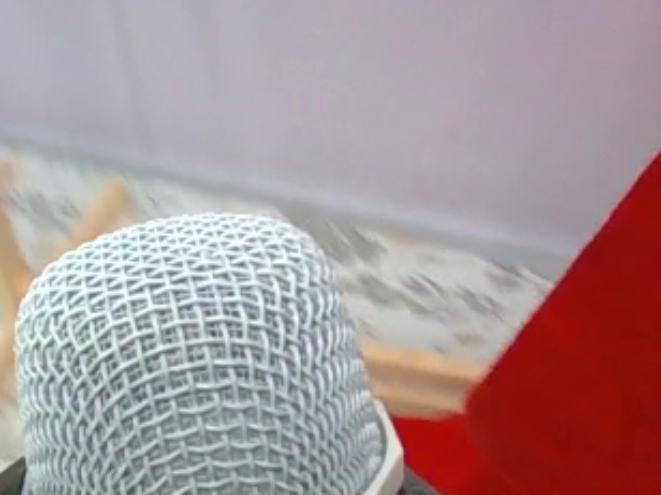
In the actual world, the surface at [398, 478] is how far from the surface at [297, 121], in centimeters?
53.6 cm or so.
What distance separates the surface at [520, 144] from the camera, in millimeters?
589 mm.
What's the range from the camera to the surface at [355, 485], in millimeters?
Its depth is about 112 mm.
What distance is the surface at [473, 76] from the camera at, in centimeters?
57.1 cm from the camera.
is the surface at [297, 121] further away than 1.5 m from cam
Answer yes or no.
no
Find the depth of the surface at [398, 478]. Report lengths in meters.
0.123 m, roughly.
